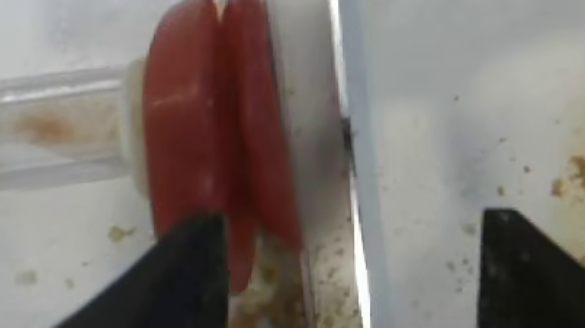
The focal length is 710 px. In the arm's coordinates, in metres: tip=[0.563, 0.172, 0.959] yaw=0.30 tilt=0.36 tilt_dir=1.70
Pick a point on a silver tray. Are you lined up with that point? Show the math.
Silver tray: pixel (334, 116)
Going straight down, the gripper lands at: (326, 168)
Gap right in the image ≈ 0.002 m
Gap up in the image ≈ 0.018 m
Image right, in the arm's axes = (cos(yaw), sin(yaw)) = (cos(0.30), sin(0.30)) = (0.955, 0.296)
Image up, in the arm's axes = (-sin(yaw), cos(yaw)) = (-0.296, 0.955)
Move = gap right × image right + gap up × image up = 0.002 × (0.955, 0.296) + 0.018 × (-0.296, 0.955) = (-0.003, 0.018) m
Target = tip + move = (0.563, 0.172) + (-0.003, 0.018) = (0.560, 0.190) m
Distance to move = √((-0.003)² + 0.018²) = 0.018 m
Lined up (within 0.02 m)? 0.018 < 0.02, so yes
